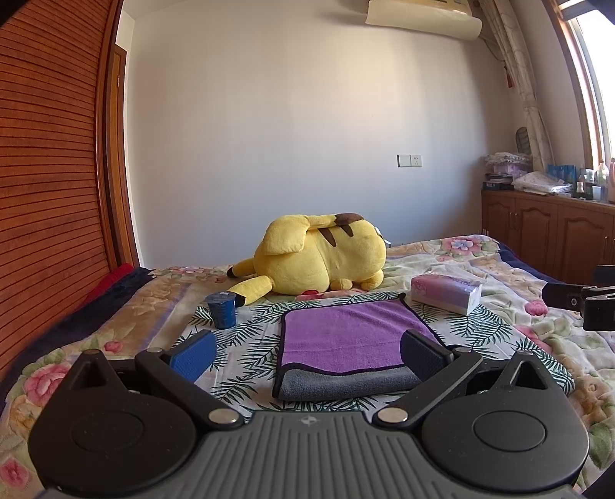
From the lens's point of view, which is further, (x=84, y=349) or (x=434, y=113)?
(x=434, y=113)

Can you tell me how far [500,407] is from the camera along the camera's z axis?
55mm

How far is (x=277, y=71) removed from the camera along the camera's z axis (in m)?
1.517

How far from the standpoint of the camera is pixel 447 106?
1599 millimetres

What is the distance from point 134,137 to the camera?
156.0cm

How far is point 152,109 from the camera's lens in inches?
59.86

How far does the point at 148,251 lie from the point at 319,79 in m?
1.643

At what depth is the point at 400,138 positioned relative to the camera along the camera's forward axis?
1663 millimetres

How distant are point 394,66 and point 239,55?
3.402 feet

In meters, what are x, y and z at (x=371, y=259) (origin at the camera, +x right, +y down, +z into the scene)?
(0.172, -0.018, 0.791)

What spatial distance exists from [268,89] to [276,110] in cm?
16.1

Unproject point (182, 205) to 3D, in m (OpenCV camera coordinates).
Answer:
(-0.843, -0.395, 1.725)

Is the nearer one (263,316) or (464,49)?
(263,316)

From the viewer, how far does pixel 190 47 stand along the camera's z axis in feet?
4.618

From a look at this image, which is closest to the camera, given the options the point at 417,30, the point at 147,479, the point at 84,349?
the point at 147,479

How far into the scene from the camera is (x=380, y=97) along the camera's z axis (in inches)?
62.53

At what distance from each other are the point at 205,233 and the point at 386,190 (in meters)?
1.208

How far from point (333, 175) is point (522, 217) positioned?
4.001 ft

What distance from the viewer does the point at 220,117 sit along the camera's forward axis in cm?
158.1

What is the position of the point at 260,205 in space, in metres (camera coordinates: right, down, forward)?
(-0.318, -0.377, 1.756)

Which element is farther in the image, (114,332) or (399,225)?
(399,225)

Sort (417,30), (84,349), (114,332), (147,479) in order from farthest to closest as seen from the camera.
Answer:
(417,30)
(114,332)
(84,349)
(147,479)

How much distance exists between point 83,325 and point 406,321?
727 mm
